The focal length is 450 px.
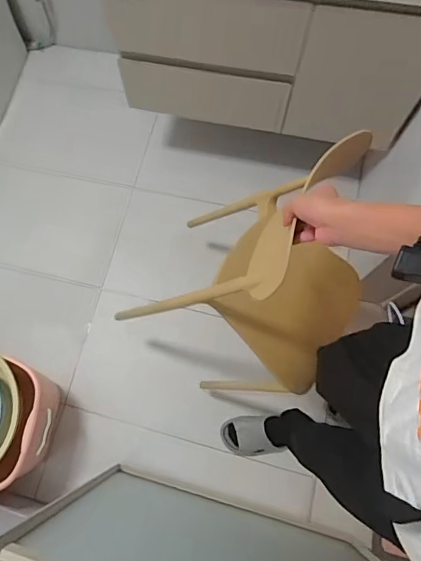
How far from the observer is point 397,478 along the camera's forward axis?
1.868 feet

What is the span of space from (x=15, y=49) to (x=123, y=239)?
2.668ft

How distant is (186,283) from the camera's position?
149.6 cm

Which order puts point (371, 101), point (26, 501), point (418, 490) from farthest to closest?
point (26, 501)
point (371, 101)
point (418, 490)

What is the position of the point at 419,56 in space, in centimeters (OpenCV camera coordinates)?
(42.6, -46.7, 95.9)

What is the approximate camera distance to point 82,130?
164.3cm

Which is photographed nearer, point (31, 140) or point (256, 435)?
point (256, 435)

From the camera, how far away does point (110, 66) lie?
5.460ft

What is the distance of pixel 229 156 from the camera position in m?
1.554

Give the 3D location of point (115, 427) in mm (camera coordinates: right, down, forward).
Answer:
(-297, 445, 1354)

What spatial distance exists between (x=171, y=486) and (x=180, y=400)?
240 mm

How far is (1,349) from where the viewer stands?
1.489 meters

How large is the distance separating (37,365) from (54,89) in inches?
42.75

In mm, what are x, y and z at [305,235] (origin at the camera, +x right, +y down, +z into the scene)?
(130, -66, 650)

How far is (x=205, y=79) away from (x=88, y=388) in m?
0.966

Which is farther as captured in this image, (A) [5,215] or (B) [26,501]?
(A) [5,215]

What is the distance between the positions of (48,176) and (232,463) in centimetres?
120.2

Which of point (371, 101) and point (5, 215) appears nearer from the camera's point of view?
point (371, 101)

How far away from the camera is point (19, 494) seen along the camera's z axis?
1.262m

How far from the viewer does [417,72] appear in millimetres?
999

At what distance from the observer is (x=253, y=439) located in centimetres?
133.3

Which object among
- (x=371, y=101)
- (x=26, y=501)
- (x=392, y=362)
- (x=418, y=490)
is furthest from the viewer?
(x=26, y=501)

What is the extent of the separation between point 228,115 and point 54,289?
805mm
